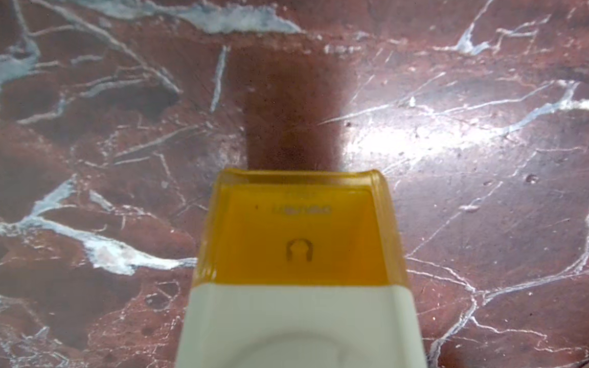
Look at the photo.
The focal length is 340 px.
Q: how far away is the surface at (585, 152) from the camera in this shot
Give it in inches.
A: The depth is 5.2 inches.
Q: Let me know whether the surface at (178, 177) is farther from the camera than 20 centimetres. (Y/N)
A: N.
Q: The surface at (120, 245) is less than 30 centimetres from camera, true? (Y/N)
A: Y.
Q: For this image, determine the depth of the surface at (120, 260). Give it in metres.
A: That's 0.159 metres.
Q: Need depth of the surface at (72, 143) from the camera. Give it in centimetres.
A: Around 12.3 centimetres.
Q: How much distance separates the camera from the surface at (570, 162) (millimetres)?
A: 136 millimetres or so.
